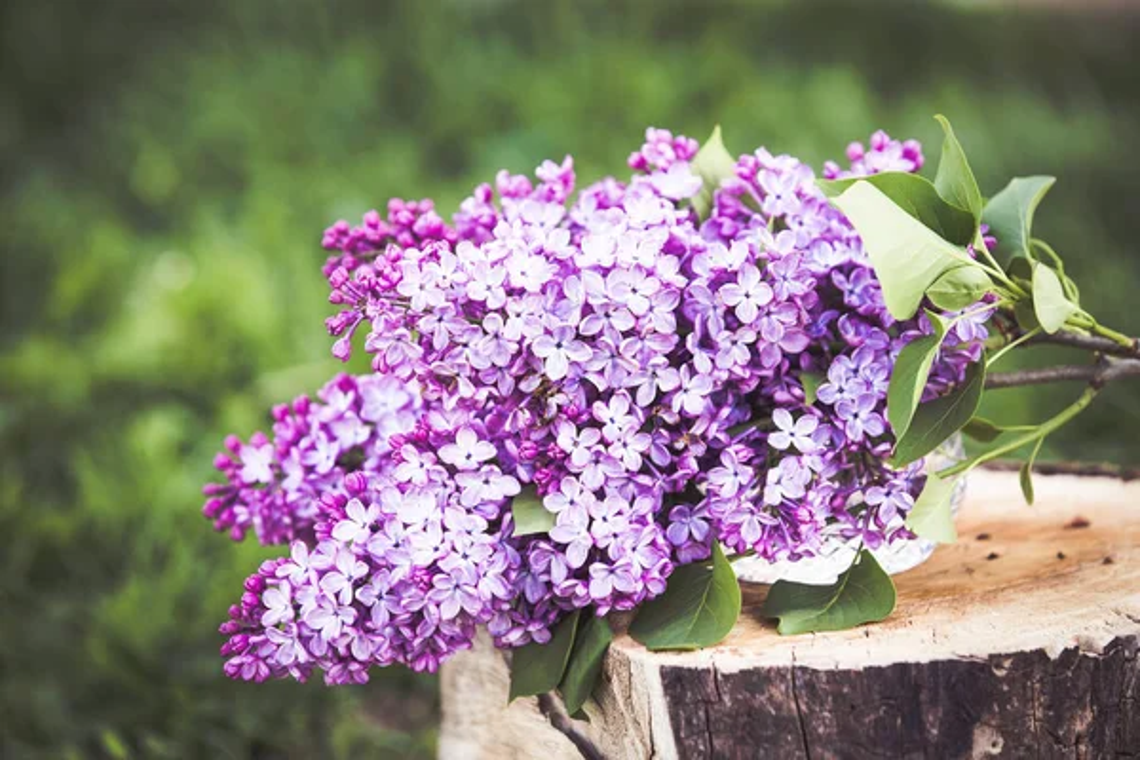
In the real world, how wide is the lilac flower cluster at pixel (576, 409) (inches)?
5.1 in
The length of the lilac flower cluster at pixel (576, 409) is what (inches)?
9.3 in
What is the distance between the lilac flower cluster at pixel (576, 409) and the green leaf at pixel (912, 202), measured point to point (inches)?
4.6 in
